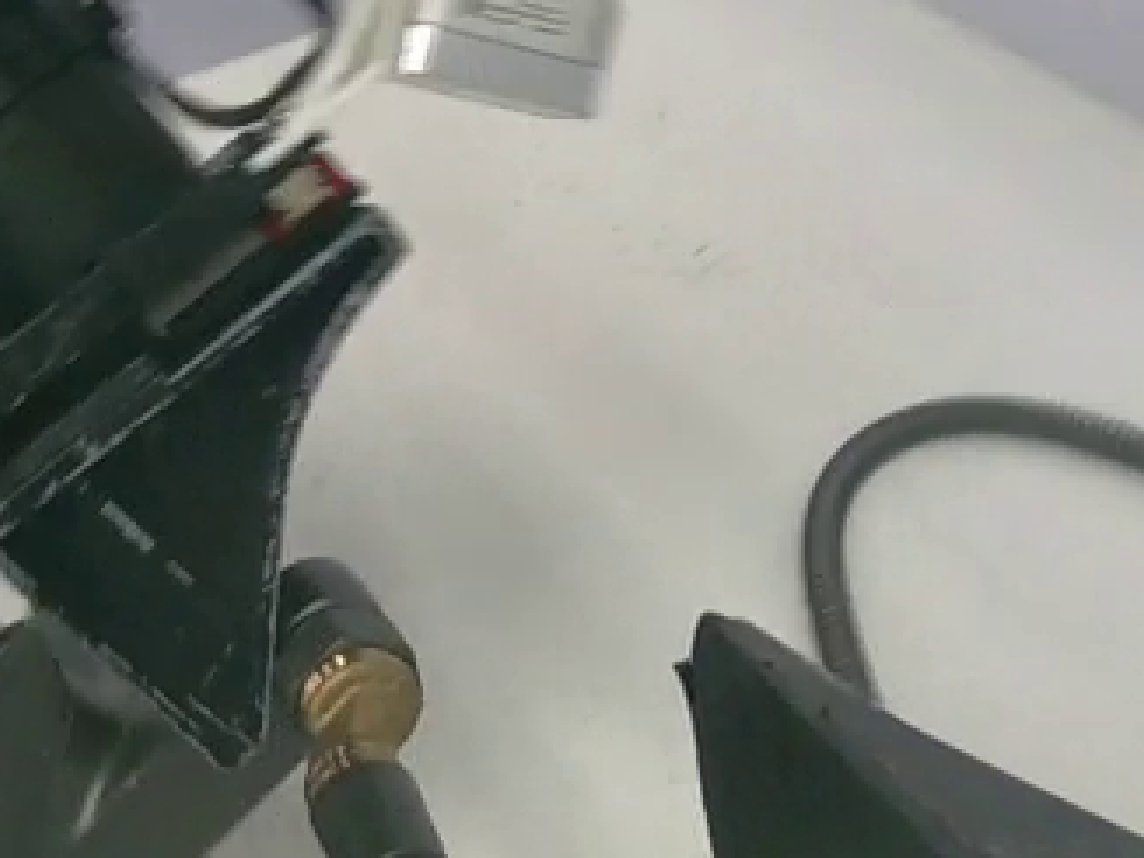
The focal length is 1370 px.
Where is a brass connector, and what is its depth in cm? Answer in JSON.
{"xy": [362, 702], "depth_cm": 27.1}
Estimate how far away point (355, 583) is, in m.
0.313
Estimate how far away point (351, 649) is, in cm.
28.0
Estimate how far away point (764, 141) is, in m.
0.639
